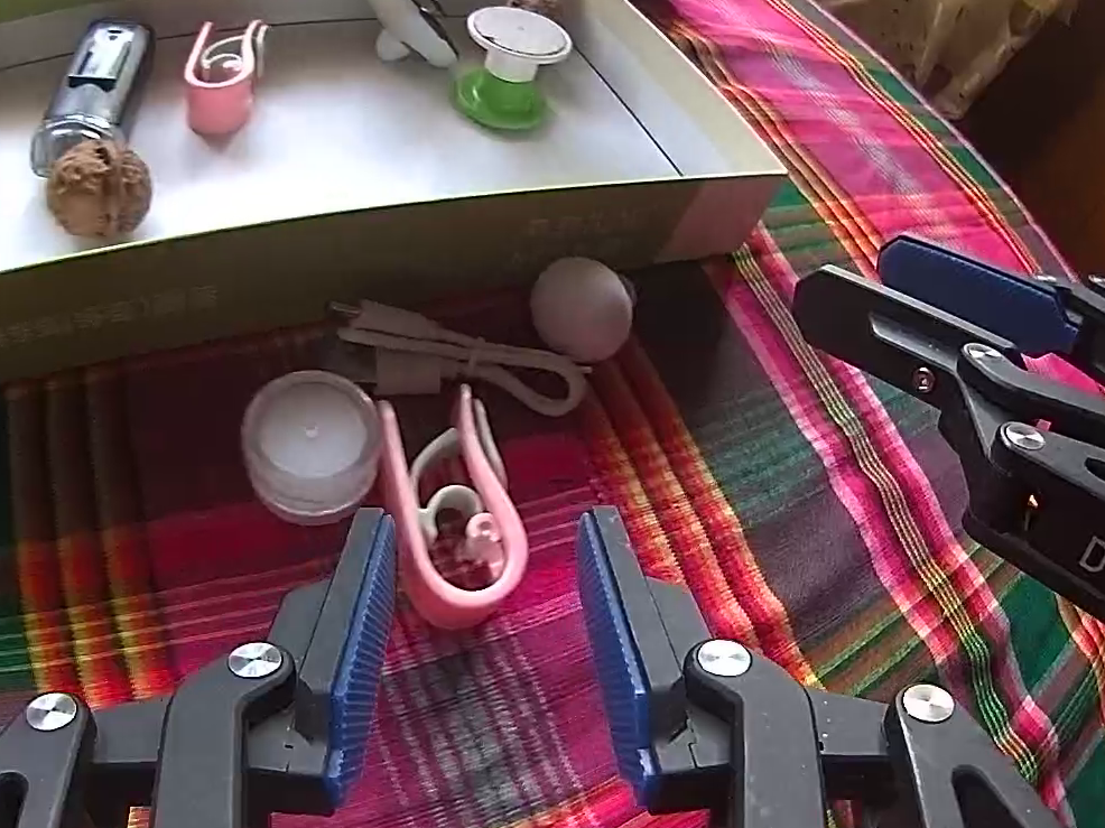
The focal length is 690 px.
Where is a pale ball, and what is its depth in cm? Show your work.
Position in the image: (582, 308)
Edge pixels: (533, 286), (630, 330)
Span in the image = sqrt((630 - 533)^2 + (330 - 286)^2) = 107 px
Real span: about 2.6 cm
Depth = focal length * real span / span in the image = 690 * 2.6 / 107 = 16.8 cm
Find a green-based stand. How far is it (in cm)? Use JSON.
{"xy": [505, 67], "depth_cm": 20.9}
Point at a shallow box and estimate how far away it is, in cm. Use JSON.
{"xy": [262, 275], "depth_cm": 14.0}
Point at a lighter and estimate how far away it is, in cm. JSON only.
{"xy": [94, 84], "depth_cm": 16.5}
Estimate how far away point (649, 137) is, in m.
0.241
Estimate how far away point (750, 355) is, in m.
0.192
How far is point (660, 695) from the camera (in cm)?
7.3
